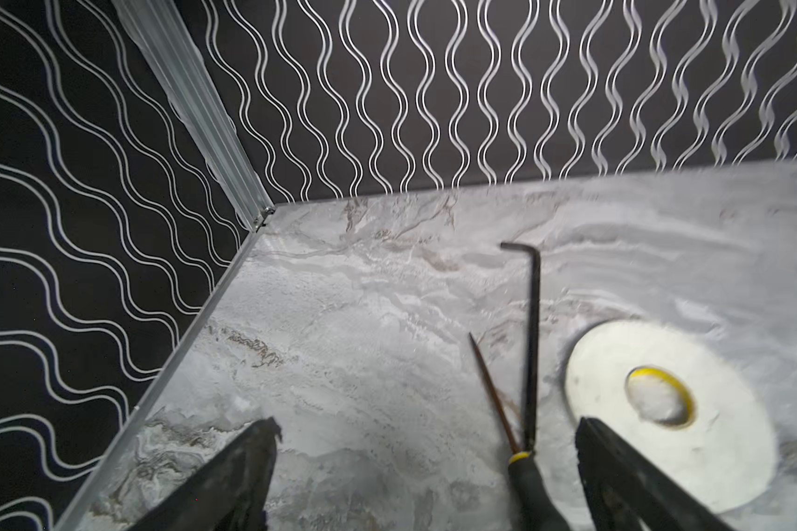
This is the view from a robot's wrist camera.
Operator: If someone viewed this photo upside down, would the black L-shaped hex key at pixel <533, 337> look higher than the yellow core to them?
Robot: No
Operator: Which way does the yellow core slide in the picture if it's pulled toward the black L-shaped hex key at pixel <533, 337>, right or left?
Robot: Left
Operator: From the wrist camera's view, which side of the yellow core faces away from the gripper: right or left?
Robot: Right
